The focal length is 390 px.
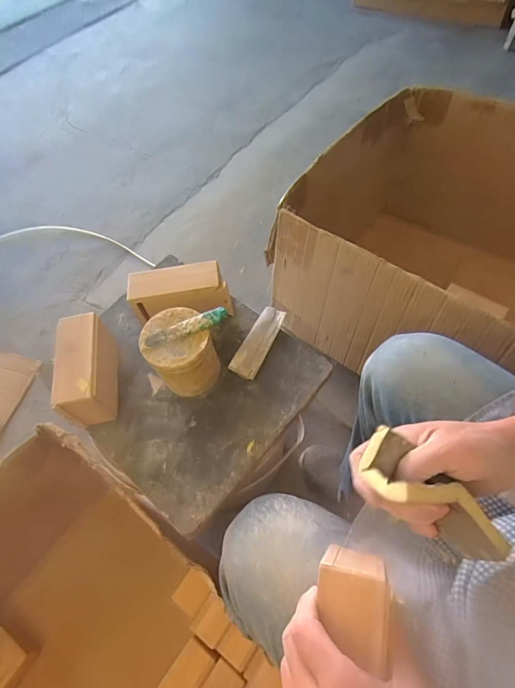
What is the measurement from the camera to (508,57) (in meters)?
1.181

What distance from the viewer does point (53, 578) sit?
2.542 ft

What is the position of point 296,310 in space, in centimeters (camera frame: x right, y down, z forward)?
(8.0, -6.8, 79.8)

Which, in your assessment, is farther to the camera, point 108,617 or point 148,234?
point 148,234

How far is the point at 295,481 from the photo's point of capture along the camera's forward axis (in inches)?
30.16

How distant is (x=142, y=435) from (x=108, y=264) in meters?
0.778

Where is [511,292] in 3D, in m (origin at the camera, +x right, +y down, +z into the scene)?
(0.644, -0.130, 0.997)

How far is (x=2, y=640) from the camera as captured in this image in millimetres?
690

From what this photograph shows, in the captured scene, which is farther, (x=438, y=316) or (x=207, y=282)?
(x=438, y=316)

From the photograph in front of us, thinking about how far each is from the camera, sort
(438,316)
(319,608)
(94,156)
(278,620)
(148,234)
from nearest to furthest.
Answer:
(319,608)
(278,620)
(438,316)
(148,234)
(94,156)

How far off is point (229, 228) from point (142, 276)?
27.85 inches

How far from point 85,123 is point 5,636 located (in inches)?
64.77

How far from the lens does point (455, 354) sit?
447 mm

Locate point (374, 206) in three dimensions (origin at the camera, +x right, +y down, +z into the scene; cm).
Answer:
(29.3, -34.6, 98.6)

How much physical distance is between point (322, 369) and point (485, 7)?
1.265m

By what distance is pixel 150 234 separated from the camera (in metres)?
1.209

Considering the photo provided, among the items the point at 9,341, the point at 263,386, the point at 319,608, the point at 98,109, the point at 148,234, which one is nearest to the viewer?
the point at 319,608

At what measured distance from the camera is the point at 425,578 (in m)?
0.388

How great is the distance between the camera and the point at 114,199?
131.5 centimetres

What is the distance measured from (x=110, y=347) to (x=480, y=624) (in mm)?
494

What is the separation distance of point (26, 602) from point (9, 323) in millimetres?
688

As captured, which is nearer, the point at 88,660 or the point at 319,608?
the point at 319,608

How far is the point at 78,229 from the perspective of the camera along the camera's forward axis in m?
1.220
